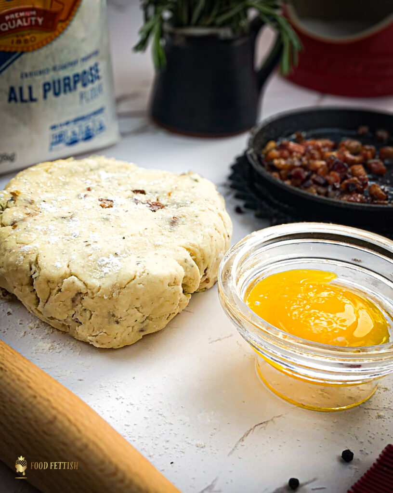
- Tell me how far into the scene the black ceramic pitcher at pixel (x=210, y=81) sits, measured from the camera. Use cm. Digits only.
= 67.4
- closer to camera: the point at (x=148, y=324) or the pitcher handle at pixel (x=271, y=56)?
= point at (x=148, y=324)
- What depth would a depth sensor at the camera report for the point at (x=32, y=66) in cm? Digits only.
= 60.4
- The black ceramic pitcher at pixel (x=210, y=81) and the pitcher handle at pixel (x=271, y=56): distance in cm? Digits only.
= 6.5
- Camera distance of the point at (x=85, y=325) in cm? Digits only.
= 49.6
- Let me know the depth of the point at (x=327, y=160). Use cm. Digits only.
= 61.6
